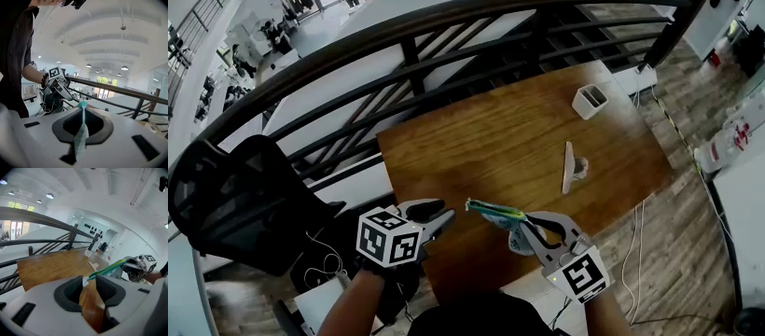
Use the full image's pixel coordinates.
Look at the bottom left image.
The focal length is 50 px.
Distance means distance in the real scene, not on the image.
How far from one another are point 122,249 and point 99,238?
240.8 cm

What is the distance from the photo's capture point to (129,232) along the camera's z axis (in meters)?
1.569

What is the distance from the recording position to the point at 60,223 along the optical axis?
46.9cm

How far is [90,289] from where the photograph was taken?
27.8 centimetres

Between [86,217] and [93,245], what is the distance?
3285mm

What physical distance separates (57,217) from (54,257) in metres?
4.394

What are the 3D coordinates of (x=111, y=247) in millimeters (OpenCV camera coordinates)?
(1788, -310, 2926)

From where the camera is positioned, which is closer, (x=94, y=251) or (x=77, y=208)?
(x=77, y=208)

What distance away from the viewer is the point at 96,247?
412.7 centimetres

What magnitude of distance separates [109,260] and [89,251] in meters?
1.949

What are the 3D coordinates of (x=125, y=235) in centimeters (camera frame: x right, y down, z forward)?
(215.7, -85.4, 199.5)

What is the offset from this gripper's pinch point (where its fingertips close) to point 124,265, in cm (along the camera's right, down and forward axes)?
(13.8, 0.2, 4.1)

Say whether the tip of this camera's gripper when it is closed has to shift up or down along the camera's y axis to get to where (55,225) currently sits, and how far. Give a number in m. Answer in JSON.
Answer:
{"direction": "up", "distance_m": 0.321}

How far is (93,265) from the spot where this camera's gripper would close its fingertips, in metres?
0.452

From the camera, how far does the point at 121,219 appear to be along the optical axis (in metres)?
1.544

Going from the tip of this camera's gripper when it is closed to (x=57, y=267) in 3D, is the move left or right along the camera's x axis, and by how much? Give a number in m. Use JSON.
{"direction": "left", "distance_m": 0.207}

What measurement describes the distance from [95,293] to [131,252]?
2.409 m

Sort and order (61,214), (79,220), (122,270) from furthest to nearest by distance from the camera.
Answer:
(79,220), (61,214), (122,270)

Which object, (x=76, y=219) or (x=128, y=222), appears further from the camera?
(x=76, y=219)

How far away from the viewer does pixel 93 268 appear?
0.502 m

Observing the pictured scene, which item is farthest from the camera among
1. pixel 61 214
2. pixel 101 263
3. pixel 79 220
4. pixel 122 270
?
pixel 79 220

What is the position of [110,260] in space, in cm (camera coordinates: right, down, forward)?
(133.4, 42.4, 221.2)

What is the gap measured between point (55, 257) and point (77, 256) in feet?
0.828

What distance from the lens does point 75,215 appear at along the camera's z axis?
146.37 inches

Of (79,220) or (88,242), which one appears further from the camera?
(79,220)

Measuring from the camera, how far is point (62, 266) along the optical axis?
357 millimetres

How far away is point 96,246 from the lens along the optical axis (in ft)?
13.495
